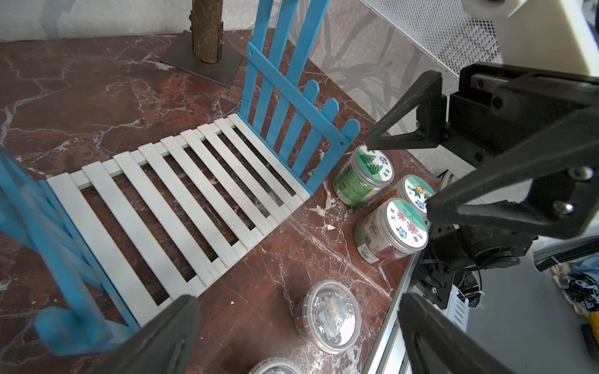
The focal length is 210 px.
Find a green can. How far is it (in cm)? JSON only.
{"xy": [367, 173], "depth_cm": 35.9}
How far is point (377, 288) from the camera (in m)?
0.350
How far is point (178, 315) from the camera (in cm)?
8.1
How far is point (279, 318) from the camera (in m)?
0.275
